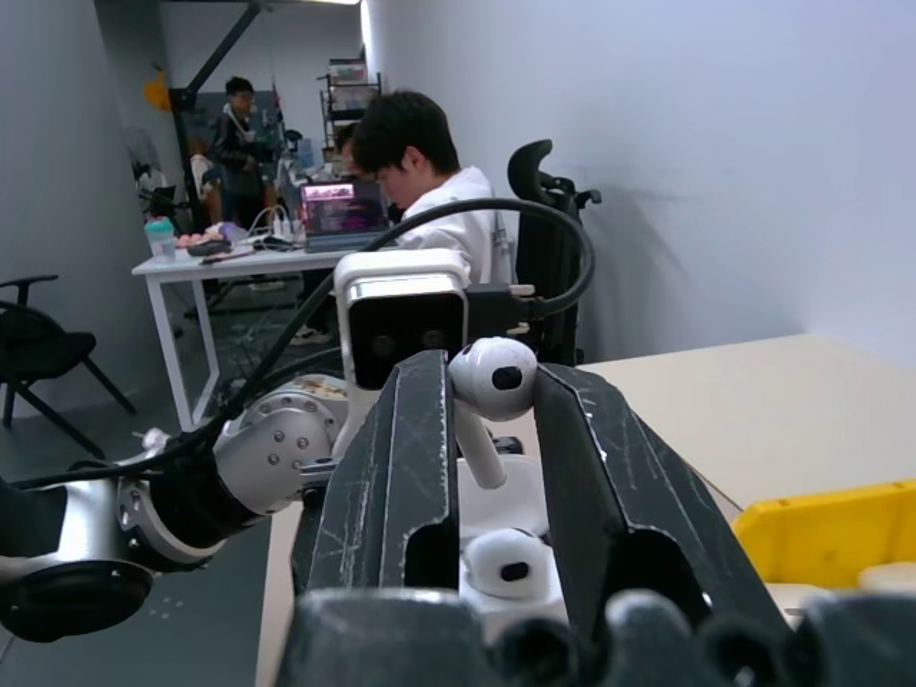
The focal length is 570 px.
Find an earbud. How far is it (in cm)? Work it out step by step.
Position in the image: (494, 371)
Edge pixels: (493, 338), (493, 420)
Span in pixels = 420 - 338 = 82 px
Physical span ≈ 1.5 cm
Depth = focal length * physical span / span in pixels = 570 * 1.5 / 82 = 10.4 cm
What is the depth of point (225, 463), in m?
0.276
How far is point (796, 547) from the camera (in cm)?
35.2
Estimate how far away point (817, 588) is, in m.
0.350
